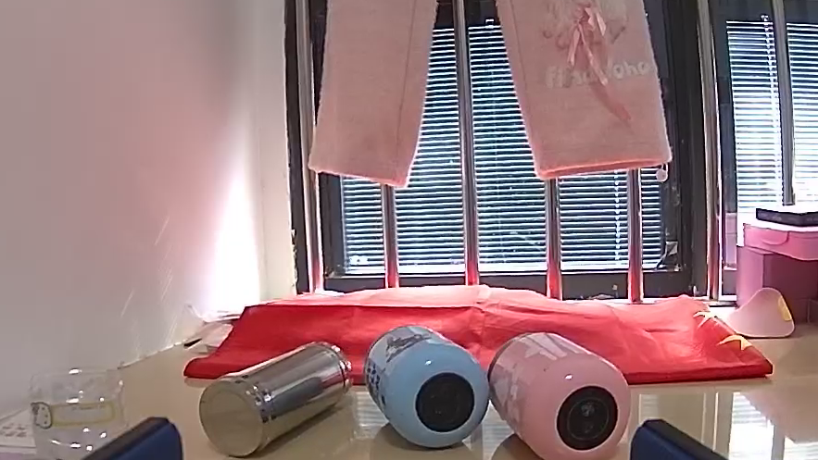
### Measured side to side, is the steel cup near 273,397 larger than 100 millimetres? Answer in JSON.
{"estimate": false}

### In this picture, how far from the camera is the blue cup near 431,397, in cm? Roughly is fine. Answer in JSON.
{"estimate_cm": 51}

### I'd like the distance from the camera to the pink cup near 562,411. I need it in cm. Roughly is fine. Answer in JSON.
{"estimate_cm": 45}

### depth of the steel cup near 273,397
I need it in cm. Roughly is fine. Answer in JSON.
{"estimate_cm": 52}

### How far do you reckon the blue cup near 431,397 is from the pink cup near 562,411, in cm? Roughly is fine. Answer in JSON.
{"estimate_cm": 10}

